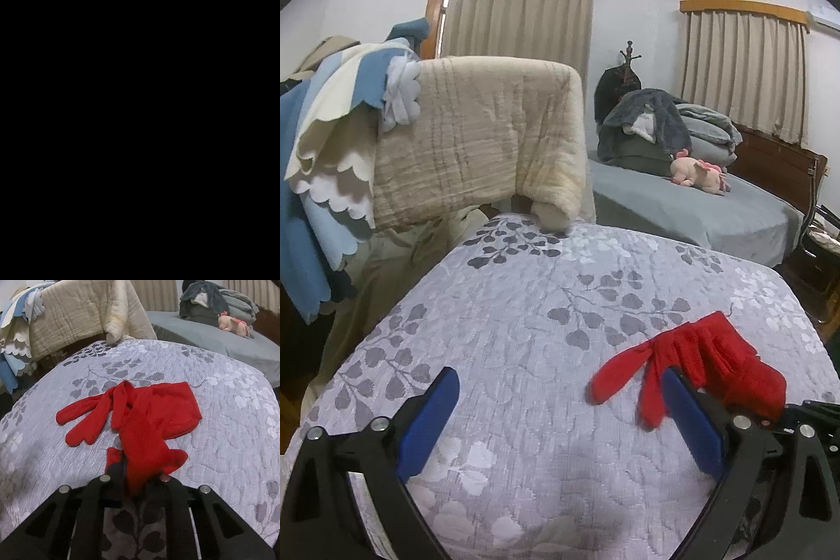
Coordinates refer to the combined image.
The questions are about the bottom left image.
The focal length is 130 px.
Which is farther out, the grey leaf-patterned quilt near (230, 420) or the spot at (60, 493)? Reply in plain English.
the grey leaf-patterned quilt near (230, 420)
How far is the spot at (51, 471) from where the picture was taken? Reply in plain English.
The spot at (51, 471) sits about 0.121 metres away.
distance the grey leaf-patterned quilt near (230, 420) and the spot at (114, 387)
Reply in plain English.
Looks like 0.160 metres.
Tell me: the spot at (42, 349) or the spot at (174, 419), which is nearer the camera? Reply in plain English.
The spot at (174, 419) is closer to the camera.
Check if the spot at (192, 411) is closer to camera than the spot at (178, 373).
Yep.
